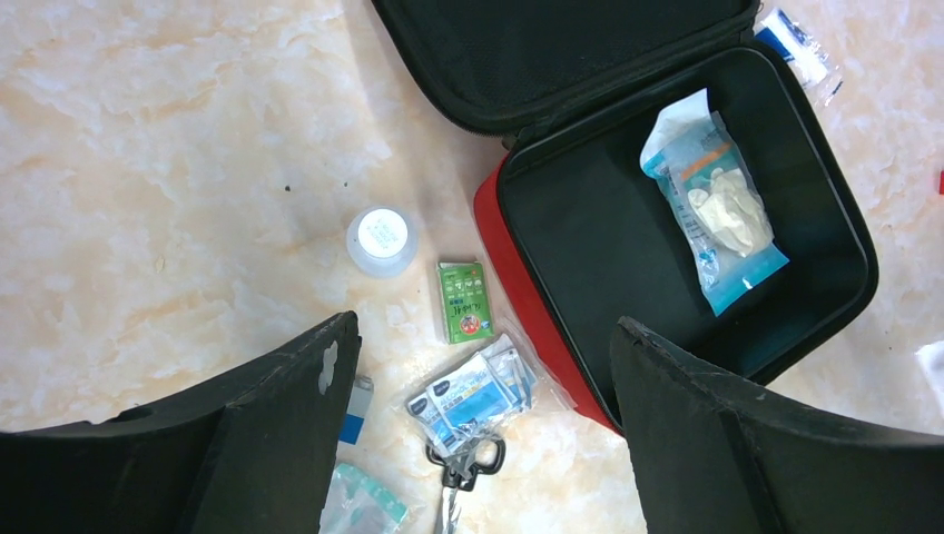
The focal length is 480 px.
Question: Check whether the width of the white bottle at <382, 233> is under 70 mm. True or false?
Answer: True

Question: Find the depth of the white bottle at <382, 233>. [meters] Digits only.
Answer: 0.279

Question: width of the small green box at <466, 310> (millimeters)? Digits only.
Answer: 35

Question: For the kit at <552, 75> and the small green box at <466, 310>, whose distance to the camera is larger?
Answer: small green box

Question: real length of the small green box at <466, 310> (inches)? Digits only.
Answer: 2.3

